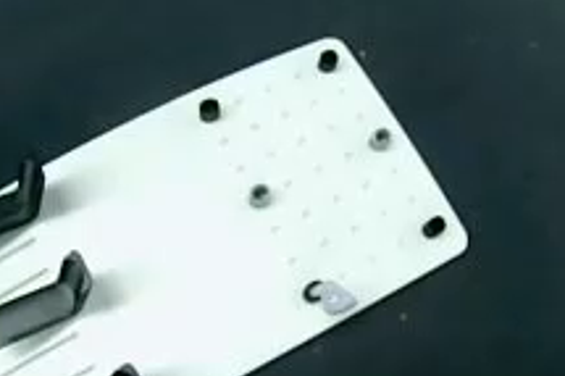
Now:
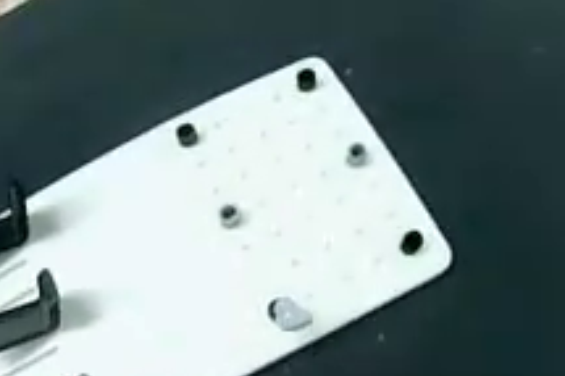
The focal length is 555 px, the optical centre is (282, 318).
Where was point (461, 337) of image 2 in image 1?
[475, 317]
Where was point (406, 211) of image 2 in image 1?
[425, 196]
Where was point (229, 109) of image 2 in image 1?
[250, 85]
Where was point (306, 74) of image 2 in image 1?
[328, 55]
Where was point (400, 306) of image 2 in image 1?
[420, 286]
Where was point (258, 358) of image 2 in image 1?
[291, 339]
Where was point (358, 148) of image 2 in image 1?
[382, 132]
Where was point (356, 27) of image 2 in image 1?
[367, 10]
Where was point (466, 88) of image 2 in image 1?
[473, 78]
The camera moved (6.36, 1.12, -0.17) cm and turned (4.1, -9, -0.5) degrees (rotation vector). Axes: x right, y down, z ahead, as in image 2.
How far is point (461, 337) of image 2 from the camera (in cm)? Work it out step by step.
Match in image 1: (475, 317)
Lens distortion: too large to triangulate
Depth by eye ≈ 29.4 cm
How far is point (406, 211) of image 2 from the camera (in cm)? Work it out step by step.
Match in image 1: (425, 196)
Lens distortion: too large to triangulate
Depth by eye ≈ 30.2 cm
